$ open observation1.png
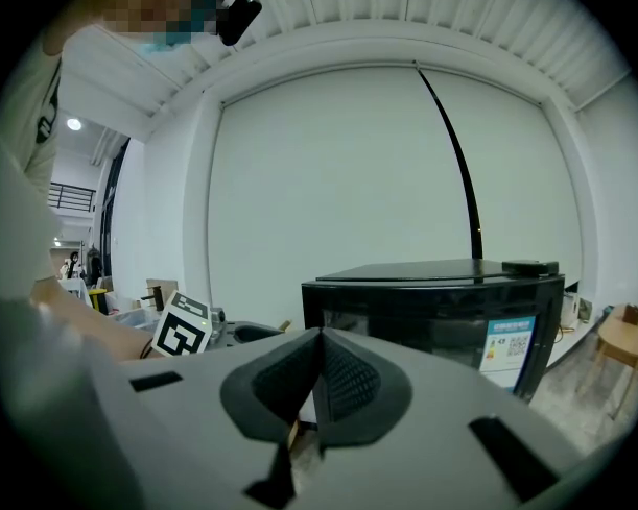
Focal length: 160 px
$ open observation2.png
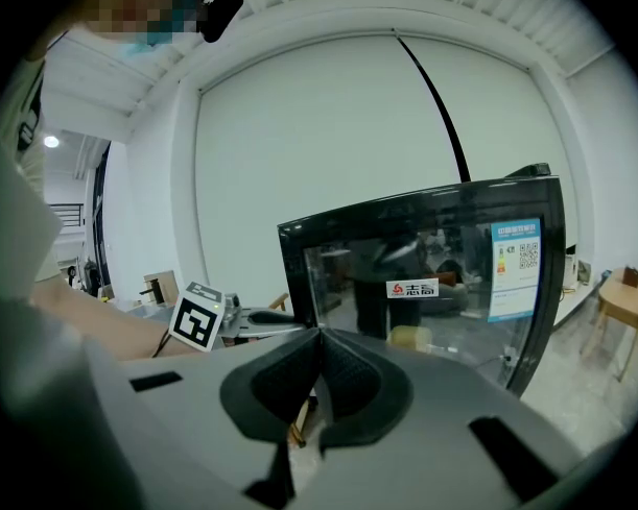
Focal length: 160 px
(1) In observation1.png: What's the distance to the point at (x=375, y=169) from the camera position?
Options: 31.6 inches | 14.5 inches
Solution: 31.6 inches
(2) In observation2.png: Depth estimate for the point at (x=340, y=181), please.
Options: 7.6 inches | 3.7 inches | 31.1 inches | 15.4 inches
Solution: 31.1 inches
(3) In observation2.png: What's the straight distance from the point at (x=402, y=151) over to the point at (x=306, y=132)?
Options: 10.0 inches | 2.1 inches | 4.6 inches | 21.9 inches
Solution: 21.9 inches
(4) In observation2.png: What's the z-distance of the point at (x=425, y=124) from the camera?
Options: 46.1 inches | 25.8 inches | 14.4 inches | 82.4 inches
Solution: 25.8 inches
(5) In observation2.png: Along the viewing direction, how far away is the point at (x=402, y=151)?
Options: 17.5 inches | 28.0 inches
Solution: 28.0 inches
